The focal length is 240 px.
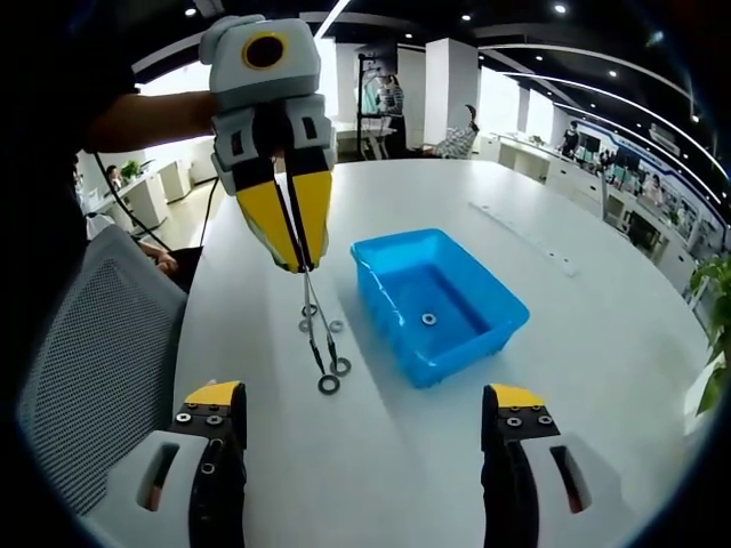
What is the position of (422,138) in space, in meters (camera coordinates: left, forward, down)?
(-1.022, 3.878, -2.618)

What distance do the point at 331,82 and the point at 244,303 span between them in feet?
13.917

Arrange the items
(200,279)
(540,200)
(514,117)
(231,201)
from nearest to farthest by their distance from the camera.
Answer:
(200,279) < (231,201) < (540,200) < (514,117)

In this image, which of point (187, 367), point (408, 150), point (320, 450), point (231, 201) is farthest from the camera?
point (408, 150)

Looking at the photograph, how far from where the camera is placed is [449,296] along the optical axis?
274 millimetres

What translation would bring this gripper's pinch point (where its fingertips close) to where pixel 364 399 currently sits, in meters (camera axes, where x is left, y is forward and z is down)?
(0.006, 0.058, 0.038)

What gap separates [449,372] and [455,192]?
20.11 inches

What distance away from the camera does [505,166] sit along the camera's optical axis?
100.58 inches

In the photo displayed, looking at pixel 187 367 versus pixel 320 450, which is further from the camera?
pixel 187 367

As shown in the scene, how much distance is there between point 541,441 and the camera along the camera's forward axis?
0.223 ft

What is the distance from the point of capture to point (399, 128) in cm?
214.8

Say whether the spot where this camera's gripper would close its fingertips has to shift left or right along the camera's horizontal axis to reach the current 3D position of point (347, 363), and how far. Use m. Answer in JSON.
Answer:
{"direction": "left", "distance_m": 0.022}

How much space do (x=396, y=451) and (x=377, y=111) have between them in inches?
82.58

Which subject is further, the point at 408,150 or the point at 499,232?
the point at 408,150

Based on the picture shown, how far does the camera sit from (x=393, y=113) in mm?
1773

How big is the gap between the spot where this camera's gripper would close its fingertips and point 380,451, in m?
0.072

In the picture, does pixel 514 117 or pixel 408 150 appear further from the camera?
pixel 514 117

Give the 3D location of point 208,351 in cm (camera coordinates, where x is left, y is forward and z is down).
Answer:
(17.0, 21.1, 7.7)

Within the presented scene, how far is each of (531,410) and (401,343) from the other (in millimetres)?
116

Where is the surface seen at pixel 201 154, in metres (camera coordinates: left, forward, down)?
(2.931, 3.110, -2.205)

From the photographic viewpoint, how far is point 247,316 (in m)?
0.252

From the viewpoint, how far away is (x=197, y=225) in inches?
83.93

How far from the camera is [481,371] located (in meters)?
0.198

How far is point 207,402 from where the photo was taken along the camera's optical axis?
103mm

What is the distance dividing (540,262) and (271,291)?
1.388ft

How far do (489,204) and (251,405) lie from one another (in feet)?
1.963

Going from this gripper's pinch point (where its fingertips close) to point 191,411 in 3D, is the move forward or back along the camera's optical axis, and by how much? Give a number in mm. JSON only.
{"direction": "back", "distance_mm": 35}
